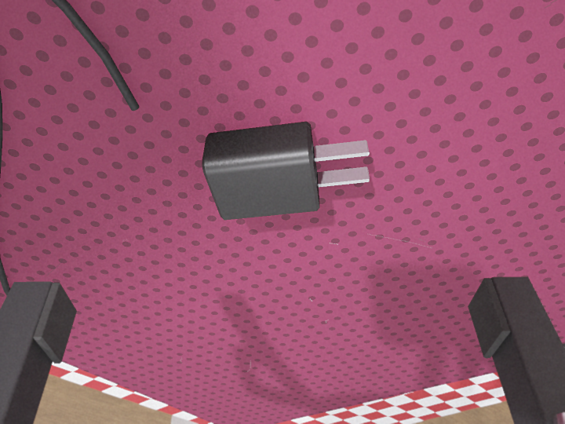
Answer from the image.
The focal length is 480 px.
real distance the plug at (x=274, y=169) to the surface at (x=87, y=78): 67 millimeters.
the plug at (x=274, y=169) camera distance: 159 millimeters.
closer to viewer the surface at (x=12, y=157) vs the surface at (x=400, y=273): The surface at (x=12, y=157).
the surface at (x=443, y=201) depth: 200 millimeters.
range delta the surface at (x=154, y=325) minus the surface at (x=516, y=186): 88 millimeters.
